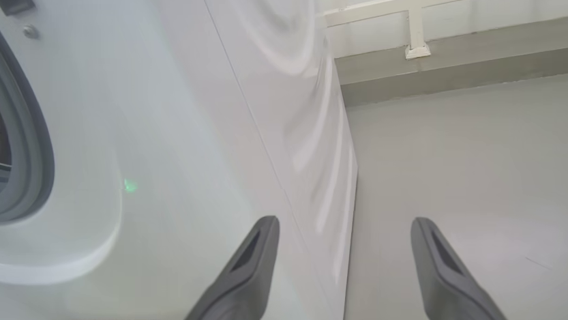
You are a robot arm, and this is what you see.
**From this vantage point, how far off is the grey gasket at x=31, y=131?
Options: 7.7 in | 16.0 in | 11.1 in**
11.1 in

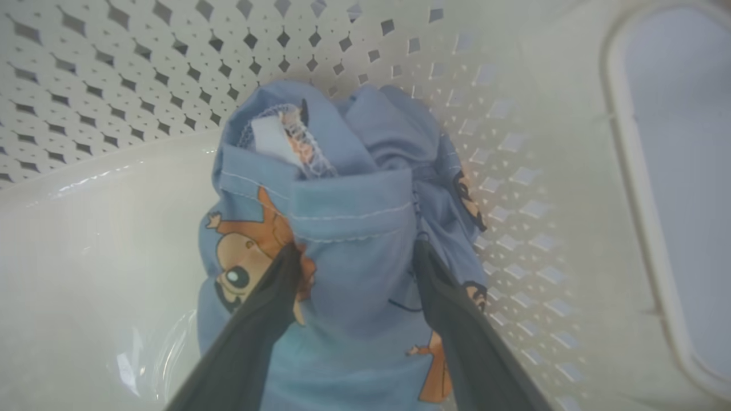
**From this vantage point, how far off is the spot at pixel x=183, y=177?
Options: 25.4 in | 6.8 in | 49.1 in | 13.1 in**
6.8 in

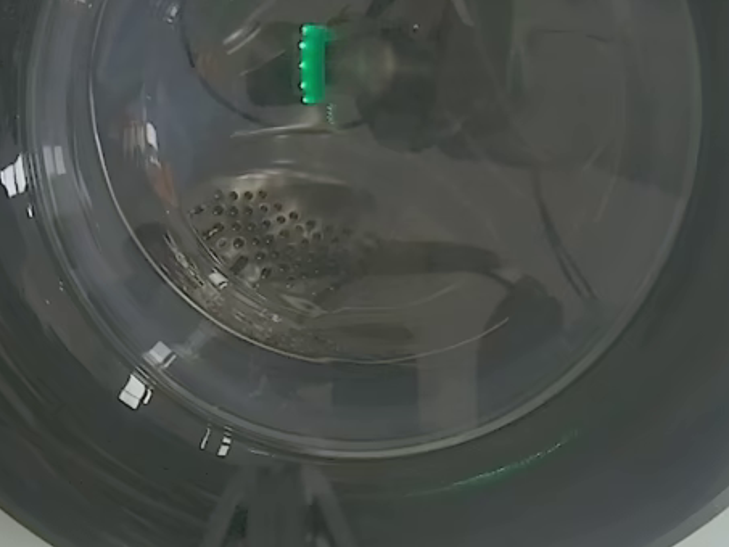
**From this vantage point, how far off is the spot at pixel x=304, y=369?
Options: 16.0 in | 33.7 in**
16.0 in

